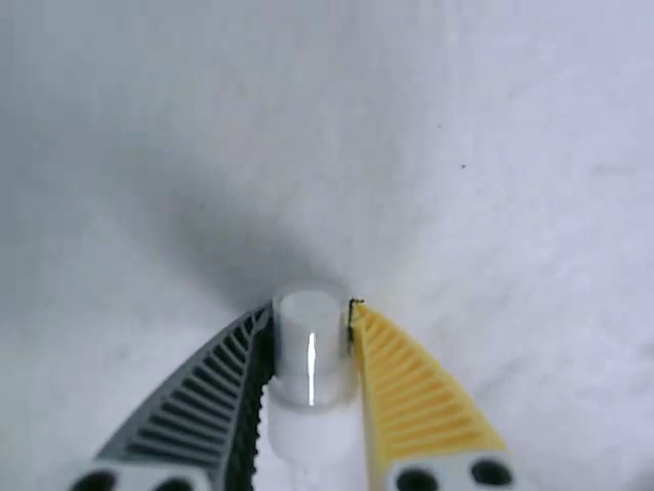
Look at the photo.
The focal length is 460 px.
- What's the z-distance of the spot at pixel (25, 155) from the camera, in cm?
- Approximately 11.4 centimetres.
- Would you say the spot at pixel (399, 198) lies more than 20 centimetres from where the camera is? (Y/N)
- N.
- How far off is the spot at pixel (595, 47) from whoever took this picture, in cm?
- Close to 11.8 centimetres.
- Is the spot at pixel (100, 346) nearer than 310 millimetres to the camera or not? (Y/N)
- Y.
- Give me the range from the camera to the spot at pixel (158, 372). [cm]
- It's 13.5 centimetres away.
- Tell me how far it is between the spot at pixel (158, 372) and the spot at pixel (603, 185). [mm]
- Around 136 millimetres.
